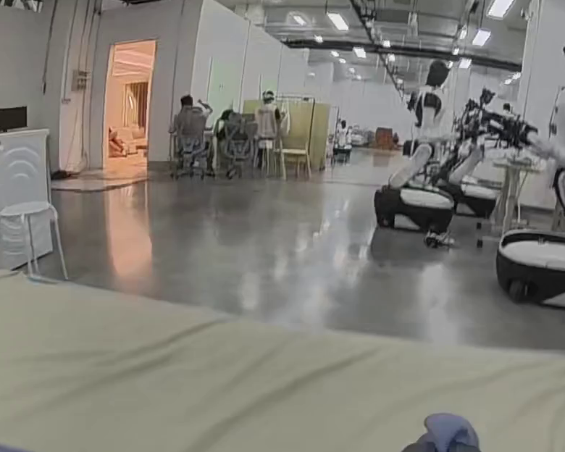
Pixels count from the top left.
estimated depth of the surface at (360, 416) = 1.7 ft.
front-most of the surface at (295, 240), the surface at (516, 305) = The surface at (516, 305).
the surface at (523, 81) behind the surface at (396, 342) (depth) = 14.1 ft.
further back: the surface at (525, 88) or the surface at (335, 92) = The surface at (335, 92).
